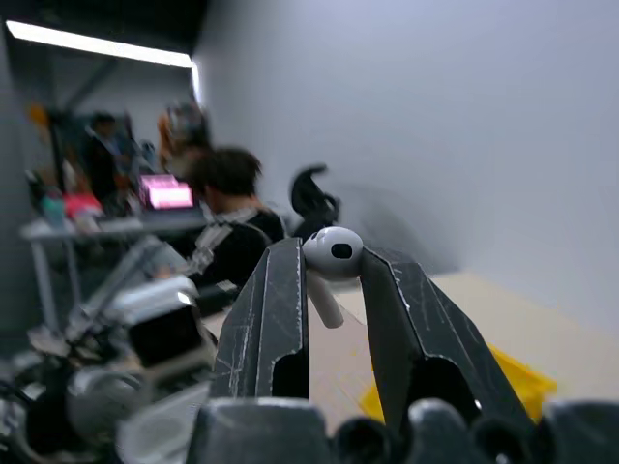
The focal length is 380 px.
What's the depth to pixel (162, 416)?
Around 22.1 centimeters

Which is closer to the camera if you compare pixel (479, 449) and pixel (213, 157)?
Pixel (479, 449)

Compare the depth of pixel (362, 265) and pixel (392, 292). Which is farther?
Pixel (362, 265)

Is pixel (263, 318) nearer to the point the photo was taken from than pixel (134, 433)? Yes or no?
Yes

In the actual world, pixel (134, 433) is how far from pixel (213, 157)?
Around 84.1 centimeters

